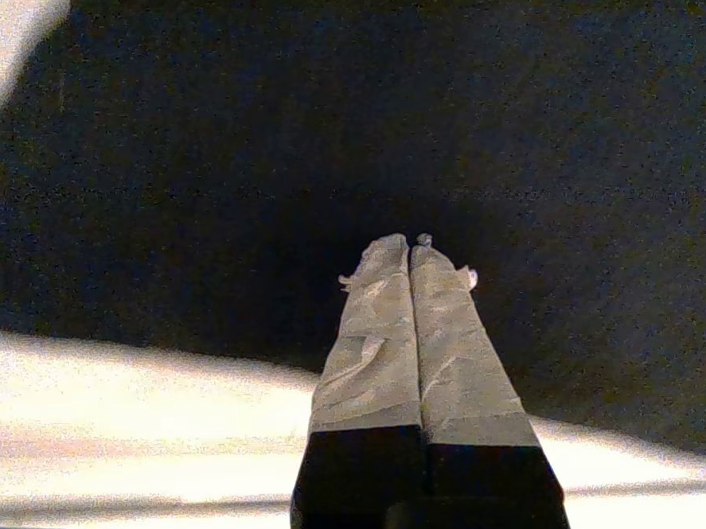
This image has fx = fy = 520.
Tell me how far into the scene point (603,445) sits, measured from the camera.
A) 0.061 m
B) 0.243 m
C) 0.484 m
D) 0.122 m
B
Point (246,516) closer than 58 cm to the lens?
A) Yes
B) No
A
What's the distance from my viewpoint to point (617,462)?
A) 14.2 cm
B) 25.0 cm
B
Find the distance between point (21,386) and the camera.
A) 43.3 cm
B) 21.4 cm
B
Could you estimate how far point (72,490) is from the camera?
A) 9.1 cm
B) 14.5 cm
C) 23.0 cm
C
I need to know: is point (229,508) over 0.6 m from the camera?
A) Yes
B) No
B
